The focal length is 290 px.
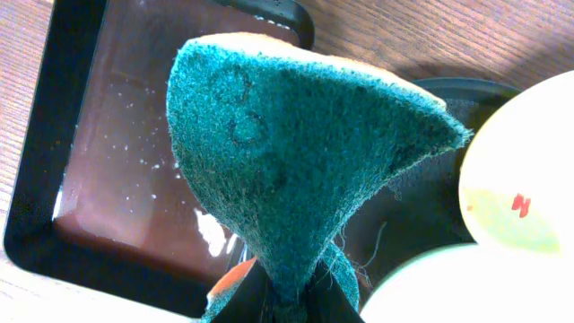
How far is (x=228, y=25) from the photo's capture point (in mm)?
251

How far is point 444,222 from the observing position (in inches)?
10.98

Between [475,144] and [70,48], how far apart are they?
34.0 cm

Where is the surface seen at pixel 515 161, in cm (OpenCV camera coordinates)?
(20.1, -0.1, 25.6)

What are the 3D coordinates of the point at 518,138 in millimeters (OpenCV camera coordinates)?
(197, -20, 247)

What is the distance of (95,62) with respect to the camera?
25.2 centimetres

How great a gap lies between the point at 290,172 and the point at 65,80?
0.262 metres

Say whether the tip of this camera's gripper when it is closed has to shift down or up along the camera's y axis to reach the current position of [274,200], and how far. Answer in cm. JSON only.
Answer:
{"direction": "up", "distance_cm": 2.5}

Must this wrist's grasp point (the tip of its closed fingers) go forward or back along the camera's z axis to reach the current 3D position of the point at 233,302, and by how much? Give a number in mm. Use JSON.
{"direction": "back", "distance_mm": 34}

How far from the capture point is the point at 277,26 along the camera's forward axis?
0.826ft

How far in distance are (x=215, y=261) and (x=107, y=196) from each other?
0.118m

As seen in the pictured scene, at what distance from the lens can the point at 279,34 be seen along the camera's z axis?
0.830ft

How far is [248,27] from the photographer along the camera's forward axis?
9.90 inches

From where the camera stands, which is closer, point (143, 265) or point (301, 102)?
point (301, 102)

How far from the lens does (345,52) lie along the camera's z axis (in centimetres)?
25.9

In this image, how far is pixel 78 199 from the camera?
26.8cm

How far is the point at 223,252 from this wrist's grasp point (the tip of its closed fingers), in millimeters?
202

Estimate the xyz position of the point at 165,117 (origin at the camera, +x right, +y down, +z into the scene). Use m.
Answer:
(-0.111, -0.039, 0.261)

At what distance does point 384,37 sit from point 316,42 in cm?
6.1

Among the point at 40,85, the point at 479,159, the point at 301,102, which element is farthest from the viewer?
the point at 479,159

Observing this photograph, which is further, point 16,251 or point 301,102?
point 16,251

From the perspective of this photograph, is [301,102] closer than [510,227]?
Yes

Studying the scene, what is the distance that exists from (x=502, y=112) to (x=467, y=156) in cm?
4.3

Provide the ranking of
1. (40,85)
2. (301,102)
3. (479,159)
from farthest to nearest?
(479,159), (40,85), (301,102)

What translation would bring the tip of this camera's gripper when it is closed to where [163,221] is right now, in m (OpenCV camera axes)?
(-0.117, 0.022, 0.179)

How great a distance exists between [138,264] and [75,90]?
167mm

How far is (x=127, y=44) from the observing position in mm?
251
